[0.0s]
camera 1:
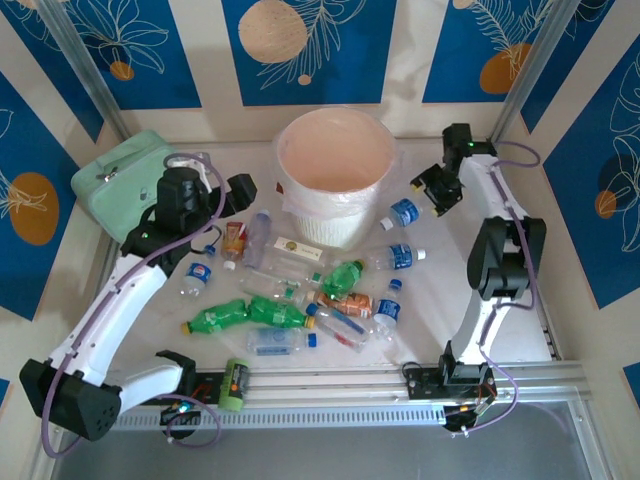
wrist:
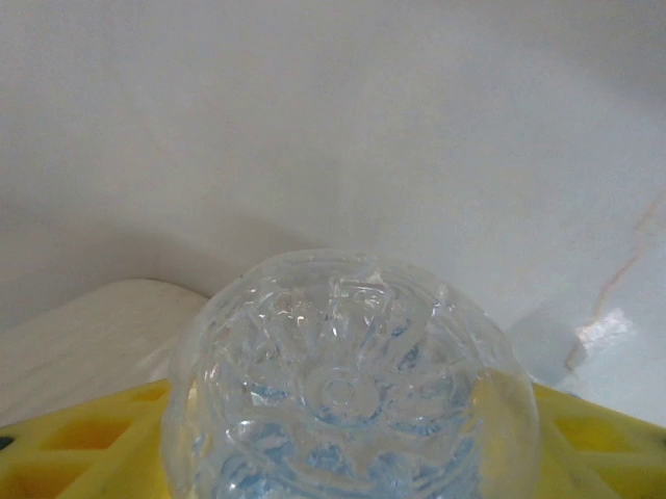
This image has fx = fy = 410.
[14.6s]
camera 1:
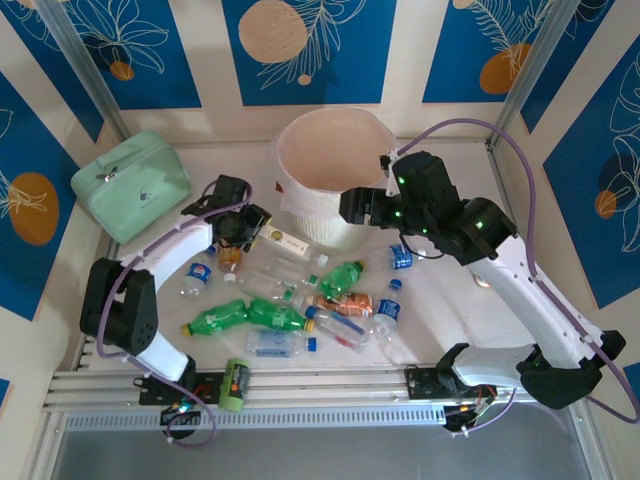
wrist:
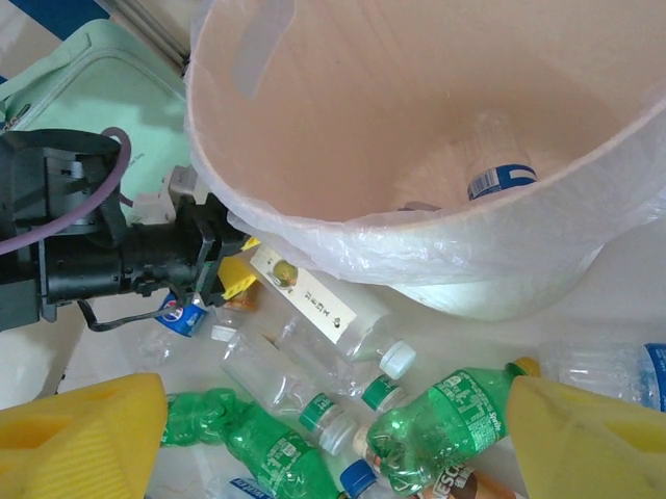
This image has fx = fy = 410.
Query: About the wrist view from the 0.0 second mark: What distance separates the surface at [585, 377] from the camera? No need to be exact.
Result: ~20 cm.
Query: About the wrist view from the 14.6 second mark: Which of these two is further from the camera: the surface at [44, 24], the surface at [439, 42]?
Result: The surface at [44, 24].
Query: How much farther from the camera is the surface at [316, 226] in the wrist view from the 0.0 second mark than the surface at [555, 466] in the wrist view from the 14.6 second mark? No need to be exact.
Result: 14 cm.
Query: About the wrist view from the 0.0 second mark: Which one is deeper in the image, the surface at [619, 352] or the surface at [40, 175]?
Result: The surface at [40, 175].
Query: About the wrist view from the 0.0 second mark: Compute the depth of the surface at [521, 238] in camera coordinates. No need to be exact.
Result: ~18 cm.
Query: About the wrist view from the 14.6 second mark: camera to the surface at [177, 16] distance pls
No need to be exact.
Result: ~75 cm.
